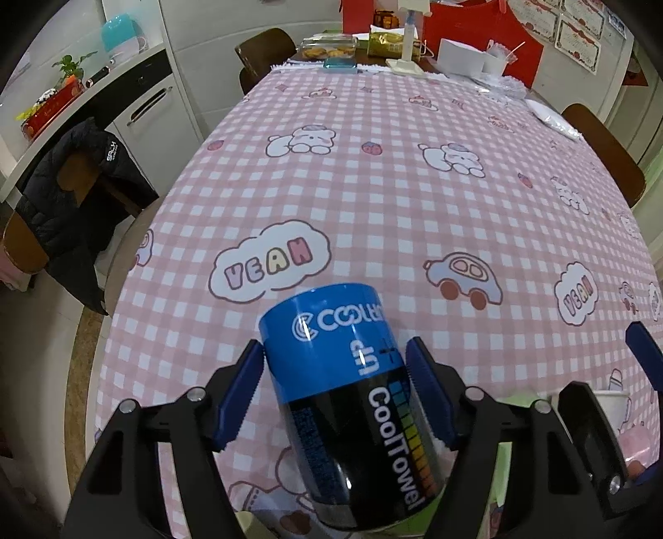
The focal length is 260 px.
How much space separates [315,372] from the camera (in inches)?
3.71

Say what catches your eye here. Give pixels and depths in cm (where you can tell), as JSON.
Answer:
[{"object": "dark jacket", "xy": [71, 199]}, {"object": "pink checked tablecloth", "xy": [373, 199], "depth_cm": 21.4}]

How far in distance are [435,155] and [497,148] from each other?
0.12m

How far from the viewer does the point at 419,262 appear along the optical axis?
18.6 centimetres

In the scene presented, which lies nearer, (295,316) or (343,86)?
(295,316)

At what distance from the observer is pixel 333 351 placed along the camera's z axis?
96 mm

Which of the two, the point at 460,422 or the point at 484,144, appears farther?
the point at 484,144

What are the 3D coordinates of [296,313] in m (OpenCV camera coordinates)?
(-0.016, 0.015, 0.104)

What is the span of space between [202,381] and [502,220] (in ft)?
0.95

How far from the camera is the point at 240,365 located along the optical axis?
3.65 inches

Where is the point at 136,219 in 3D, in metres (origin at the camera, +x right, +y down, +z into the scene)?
(-0.641, -0.186, 0.628)

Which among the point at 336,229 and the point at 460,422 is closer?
the point at 460,422

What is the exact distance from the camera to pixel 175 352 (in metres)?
0.15

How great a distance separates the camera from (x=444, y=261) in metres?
0.19

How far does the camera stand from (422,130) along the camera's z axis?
273 millimetres

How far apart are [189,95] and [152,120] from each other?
0.28 m

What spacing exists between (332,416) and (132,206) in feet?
3.00

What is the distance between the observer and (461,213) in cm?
20.9
